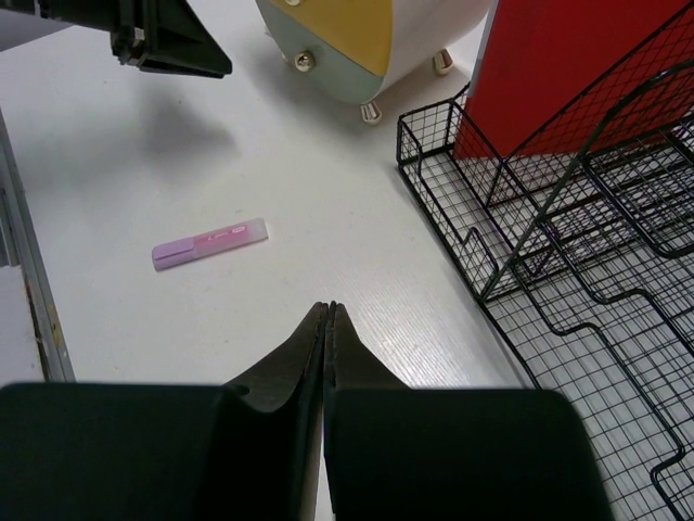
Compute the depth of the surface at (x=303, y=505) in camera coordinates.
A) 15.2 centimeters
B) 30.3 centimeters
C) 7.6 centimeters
C) 7.6 centimeters
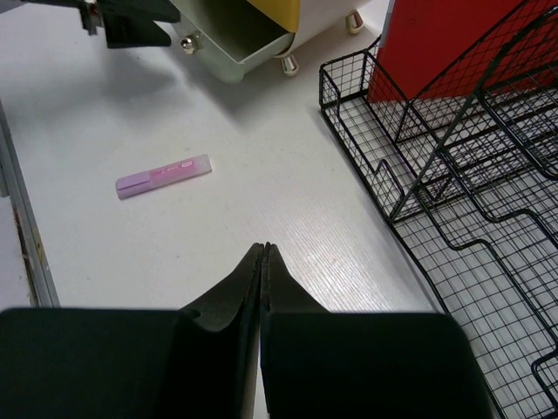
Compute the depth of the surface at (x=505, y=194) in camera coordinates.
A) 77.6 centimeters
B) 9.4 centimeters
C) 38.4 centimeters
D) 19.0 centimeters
C) 38.4 centimeters
